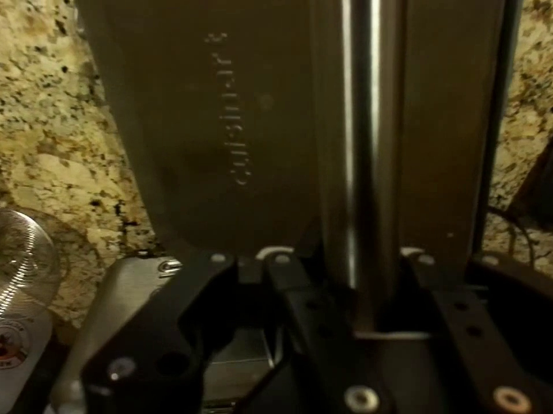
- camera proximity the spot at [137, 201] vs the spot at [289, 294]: The spot at [289, 294].
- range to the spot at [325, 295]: 4.0 in.
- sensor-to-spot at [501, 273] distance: 4.7 in.
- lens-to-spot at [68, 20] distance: 15.4 in.
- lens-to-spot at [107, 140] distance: 17.9 in.
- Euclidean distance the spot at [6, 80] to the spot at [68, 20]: 3.8 in.
